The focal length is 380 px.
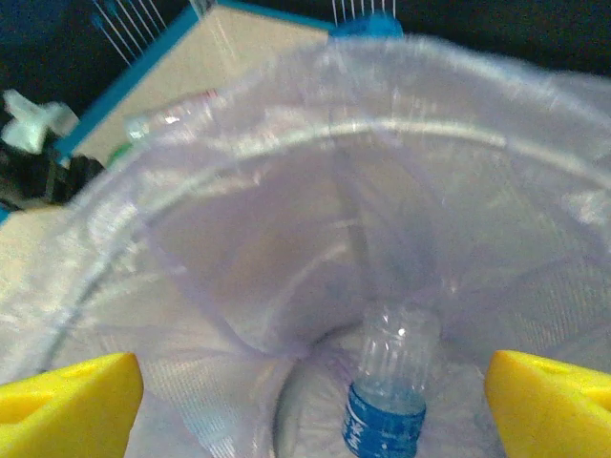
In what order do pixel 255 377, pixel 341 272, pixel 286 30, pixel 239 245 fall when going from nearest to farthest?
pixel 239 245 → pixel 341 272 → pixel 255 377 → pixel 286 30

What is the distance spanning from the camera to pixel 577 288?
0.526ft

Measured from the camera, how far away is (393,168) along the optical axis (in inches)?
6.58

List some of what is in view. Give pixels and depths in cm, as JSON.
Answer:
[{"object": "blue label", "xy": [384, 424], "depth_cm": 28.2}]

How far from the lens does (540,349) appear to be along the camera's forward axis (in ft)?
0.715

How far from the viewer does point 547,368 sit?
0.080 meters

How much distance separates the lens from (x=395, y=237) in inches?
8.52

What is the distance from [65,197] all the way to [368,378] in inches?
14.62

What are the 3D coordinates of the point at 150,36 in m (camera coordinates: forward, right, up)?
(0.724, -0.306, 0.384)

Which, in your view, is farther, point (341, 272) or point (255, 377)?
point (255, 377)

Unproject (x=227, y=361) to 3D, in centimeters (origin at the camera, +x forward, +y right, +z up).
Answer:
(25.1, -5.3, -8.7)

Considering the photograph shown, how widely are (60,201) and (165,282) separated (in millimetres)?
312

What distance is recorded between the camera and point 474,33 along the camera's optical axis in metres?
0.516

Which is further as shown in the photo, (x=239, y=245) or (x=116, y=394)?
(x=239, y=245)

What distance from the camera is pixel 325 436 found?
35.4cm

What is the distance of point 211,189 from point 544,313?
17.7 centimetres

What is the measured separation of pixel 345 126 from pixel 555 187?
8.2 centimetres

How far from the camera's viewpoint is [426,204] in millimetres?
180
